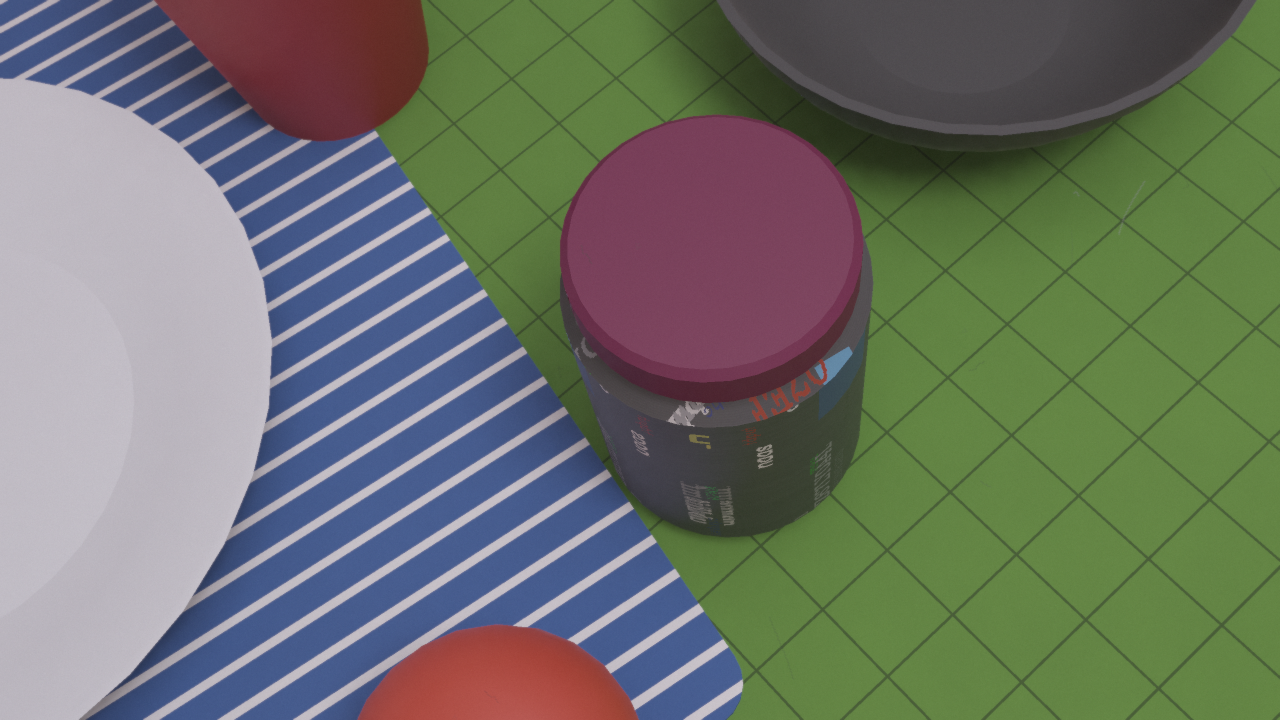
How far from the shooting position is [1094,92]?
415 millimetres

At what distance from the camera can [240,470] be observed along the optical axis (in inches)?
15.06

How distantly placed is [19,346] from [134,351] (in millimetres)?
37

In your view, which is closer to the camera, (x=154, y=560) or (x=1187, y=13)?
(x=154, y=560)

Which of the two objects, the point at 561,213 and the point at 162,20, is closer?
the point at 561,213

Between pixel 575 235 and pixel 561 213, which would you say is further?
pixel 561 213

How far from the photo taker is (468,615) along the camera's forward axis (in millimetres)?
385

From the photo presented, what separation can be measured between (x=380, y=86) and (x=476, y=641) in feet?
0.612

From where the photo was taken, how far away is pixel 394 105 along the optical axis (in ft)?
1.472

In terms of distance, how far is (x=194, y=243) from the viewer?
1.377 ft

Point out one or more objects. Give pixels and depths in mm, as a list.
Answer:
- jar (720, 320): 297 mm

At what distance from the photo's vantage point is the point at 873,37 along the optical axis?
443 millimetres

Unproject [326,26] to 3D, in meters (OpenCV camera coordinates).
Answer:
(-0.086, -0.091, 0.394)

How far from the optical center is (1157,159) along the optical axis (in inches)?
16.55

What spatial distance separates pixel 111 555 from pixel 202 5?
0.149 meters

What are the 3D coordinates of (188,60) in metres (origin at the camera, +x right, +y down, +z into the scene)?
(-0.147, -0.097, 0.471)

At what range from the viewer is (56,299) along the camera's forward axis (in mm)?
434
